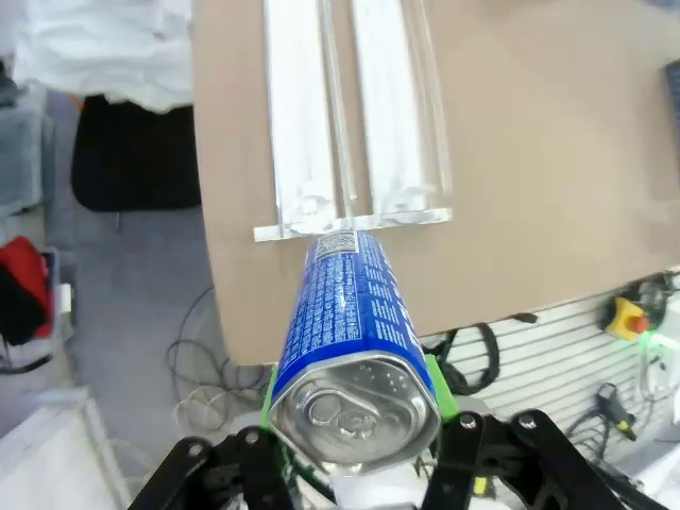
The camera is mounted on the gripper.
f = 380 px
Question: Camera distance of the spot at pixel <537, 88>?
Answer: 49.5 centimeters

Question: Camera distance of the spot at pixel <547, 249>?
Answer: 52.6 centimeters

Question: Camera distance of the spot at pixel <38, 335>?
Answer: 105.5 centimeters

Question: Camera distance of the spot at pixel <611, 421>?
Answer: 74.3 centimeters

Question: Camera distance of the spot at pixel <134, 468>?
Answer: 132.8 centimeters

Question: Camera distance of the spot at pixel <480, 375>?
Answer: 68.3 centimeters

